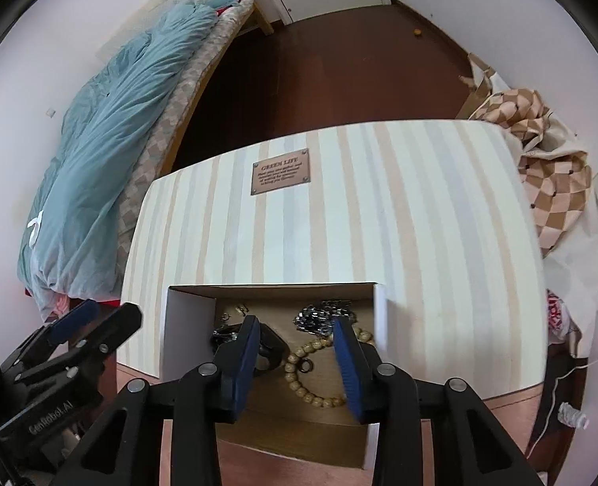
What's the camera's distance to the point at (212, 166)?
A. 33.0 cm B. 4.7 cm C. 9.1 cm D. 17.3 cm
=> A
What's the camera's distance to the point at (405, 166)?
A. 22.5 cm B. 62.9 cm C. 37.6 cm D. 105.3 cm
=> A
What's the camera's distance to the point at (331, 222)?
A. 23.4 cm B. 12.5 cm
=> A
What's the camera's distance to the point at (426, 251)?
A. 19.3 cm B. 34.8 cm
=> A
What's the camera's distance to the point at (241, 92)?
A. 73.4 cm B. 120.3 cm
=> B
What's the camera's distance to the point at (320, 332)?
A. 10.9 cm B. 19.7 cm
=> B
